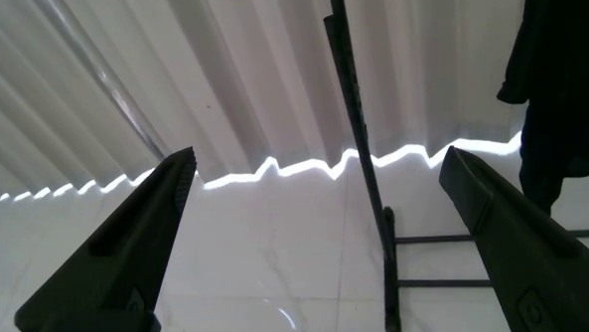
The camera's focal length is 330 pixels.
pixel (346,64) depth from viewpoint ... 20.7 in.
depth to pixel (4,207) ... 70.0 in.
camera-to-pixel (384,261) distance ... 35.3 in.
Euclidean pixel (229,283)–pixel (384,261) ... 19.4 in.
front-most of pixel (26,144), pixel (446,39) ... Pixel (446,39).
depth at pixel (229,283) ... 40.7 in.
